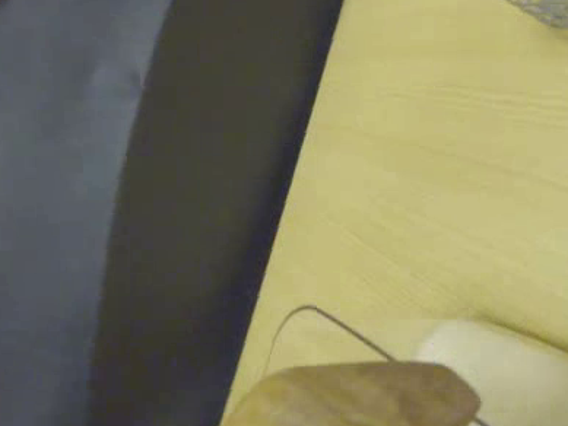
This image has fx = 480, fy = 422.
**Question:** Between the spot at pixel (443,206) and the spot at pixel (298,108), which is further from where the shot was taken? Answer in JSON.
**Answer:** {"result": "spot at pixel (298,108)"}

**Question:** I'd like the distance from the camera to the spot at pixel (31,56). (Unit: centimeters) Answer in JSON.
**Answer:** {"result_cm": 37.2}

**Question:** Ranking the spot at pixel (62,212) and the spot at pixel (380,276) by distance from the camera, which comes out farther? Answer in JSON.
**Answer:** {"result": "spot at pixel (62,212)"}

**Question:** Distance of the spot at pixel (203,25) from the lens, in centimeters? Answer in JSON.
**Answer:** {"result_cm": 41.8}

